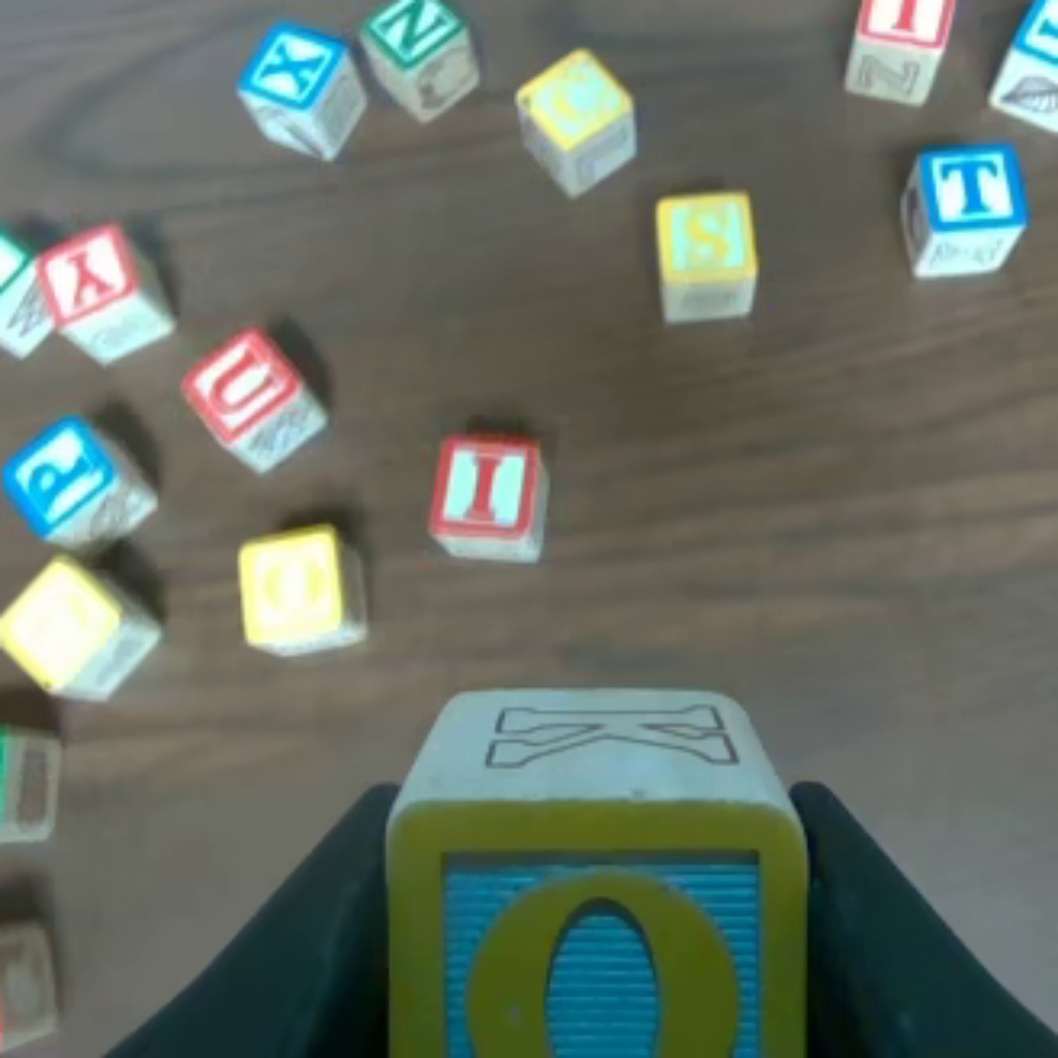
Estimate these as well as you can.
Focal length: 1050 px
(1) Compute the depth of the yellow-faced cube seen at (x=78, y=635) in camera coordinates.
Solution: Roughly 31.4 cm.
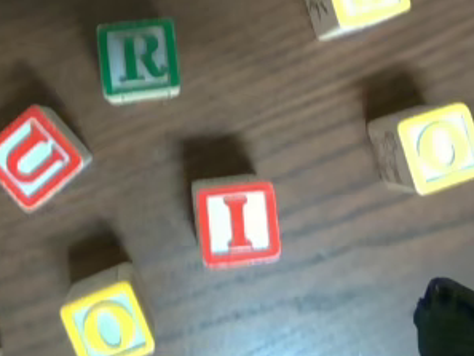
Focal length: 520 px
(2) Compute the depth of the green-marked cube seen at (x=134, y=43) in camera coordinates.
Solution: Roughly 20.1 cm.
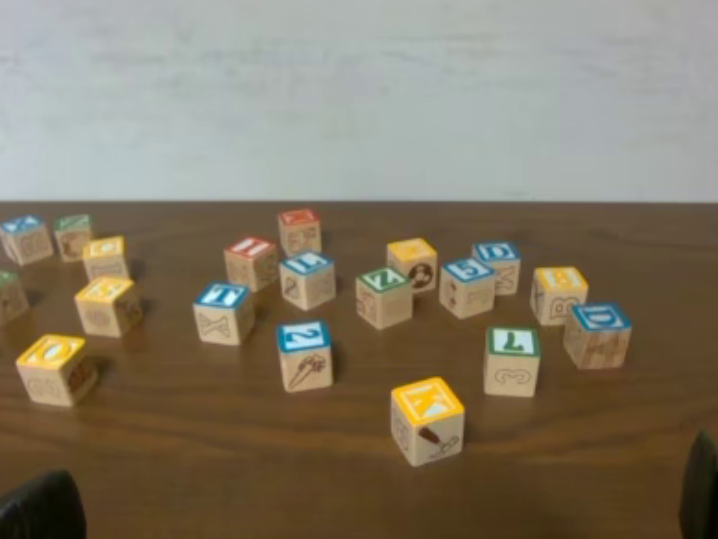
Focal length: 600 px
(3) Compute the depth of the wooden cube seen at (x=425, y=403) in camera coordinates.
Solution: Roughly 31.0 cm.
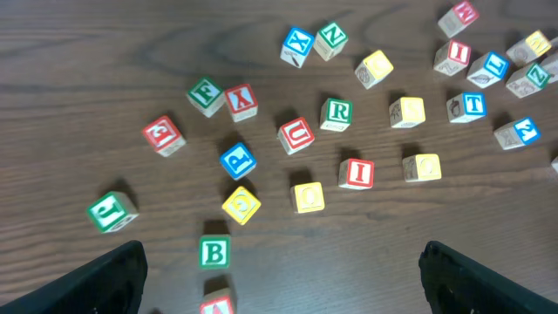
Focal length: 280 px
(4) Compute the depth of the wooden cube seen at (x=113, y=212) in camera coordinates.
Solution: Roughly 28.0 cm.
